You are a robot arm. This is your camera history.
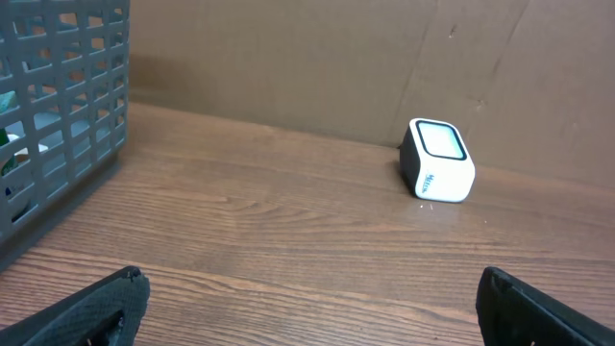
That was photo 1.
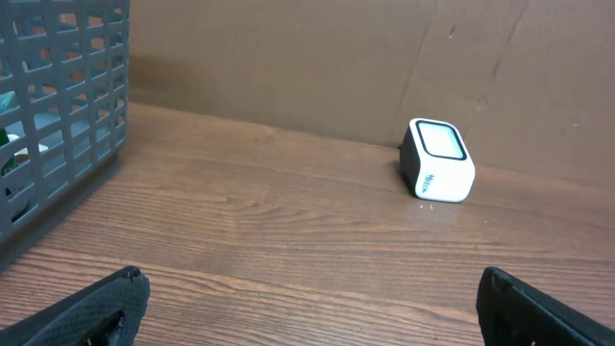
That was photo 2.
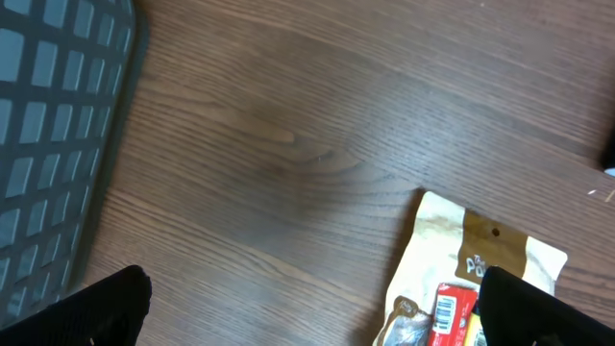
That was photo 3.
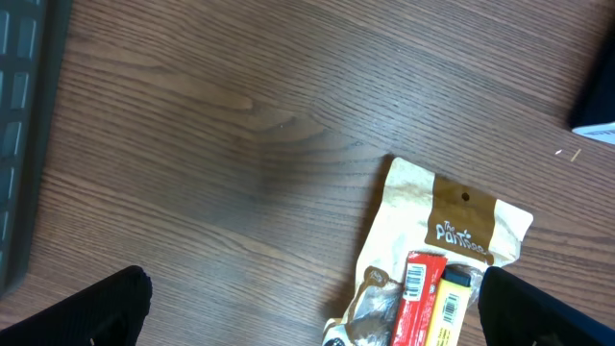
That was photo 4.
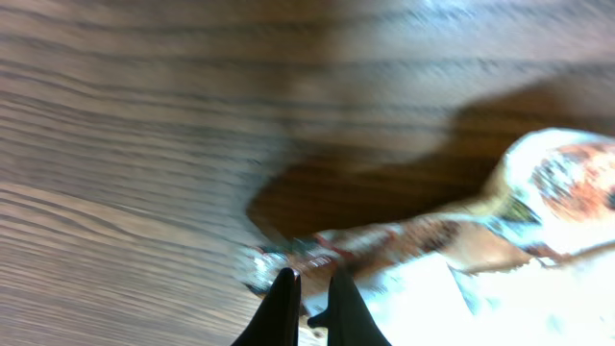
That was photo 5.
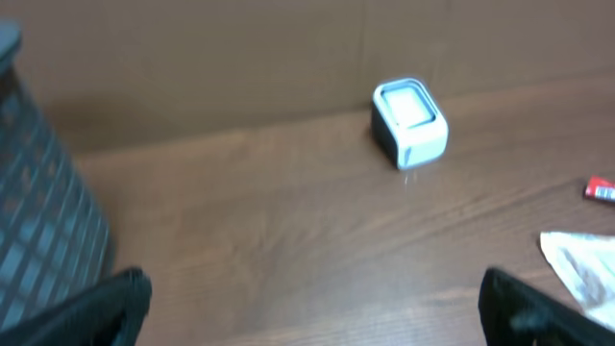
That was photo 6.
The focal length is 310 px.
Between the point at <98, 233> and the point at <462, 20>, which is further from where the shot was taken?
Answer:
The point at <462, 20> is the farther one.
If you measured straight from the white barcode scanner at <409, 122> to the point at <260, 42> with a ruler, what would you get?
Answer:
I'd say 27.4 cm.
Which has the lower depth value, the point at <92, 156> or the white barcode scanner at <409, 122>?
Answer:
The white barcode scanner at <409, 122>, it seems.
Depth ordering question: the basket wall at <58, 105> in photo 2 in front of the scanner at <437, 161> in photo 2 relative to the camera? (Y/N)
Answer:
Y.
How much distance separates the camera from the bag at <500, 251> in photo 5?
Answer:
10.6 cm.
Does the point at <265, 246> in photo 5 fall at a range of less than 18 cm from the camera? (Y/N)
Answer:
Y.
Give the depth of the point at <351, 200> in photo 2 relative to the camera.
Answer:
That's 44.6 cm.
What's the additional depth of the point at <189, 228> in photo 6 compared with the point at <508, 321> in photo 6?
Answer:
The point at <189, 228> in photo 6 is farther by 37.9 cm.
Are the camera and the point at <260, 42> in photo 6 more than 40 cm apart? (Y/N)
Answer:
Y.
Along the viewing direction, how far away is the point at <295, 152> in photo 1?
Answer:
The depth is 54.3 cm.
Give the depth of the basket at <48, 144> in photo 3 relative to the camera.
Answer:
That's 21.1 cm.
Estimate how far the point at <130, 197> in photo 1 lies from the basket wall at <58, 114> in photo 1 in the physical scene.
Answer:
roughly 11.9 cm
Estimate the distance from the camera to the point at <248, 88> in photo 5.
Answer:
The depth is 10.5 cm.
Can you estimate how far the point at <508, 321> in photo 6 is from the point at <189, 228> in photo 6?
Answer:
approx 44.4 cm
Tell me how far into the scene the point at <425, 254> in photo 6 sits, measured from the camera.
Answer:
Somewhere near 40.4 cm.
